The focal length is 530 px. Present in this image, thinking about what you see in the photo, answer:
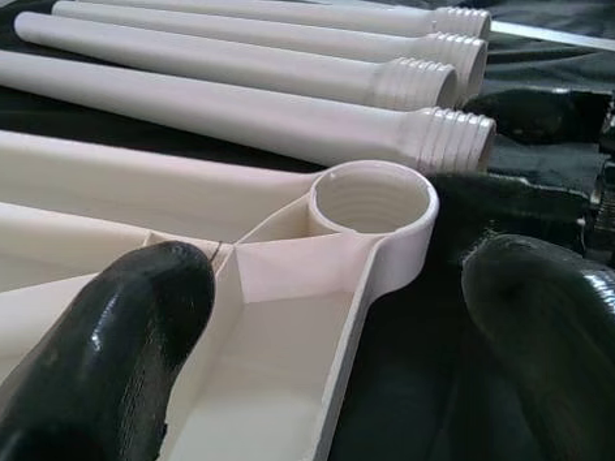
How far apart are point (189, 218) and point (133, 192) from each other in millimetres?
31

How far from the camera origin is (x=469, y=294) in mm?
100

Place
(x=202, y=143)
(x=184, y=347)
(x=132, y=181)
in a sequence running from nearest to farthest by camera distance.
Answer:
(x=184, y=347) < (x=132, y=181) < (x=202, y=143)

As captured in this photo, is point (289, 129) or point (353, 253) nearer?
point (353, 253)

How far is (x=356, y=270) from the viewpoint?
213mm

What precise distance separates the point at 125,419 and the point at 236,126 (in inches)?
10.65

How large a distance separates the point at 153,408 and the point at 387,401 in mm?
139

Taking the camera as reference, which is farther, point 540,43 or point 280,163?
point 540,43

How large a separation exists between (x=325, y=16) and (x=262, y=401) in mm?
343

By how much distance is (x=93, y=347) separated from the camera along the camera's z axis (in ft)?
0.20

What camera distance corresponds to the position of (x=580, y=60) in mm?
449

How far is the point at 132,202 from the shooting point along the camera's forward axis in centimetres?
26.5

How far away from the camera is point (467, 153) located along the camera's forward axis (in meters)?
0.26

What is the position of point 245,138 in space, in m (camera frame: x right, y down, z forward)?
(-0.037, -0.055, 0.318)

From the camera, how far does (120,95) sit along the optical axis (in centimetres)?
35.9

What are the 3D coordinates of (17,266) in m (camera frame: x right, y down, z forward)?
(-0.128, 0.016, 0.228)

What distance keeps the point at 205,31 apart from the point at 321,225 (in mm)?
277

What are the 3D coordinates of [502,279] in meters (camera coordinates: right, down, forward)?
(0.032, 0.008, 0.087)

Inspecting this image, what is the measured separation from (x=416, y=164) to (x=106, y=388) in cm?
23.6

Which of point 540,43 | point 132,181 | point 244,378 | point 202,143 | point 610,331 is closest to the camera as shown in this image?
point 610,331

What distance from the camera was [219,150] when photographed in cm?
32.9

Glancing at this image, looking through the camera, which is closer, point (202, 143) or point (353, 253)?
point (353, 253)

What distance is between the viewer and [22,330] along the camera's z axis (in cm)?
19.7
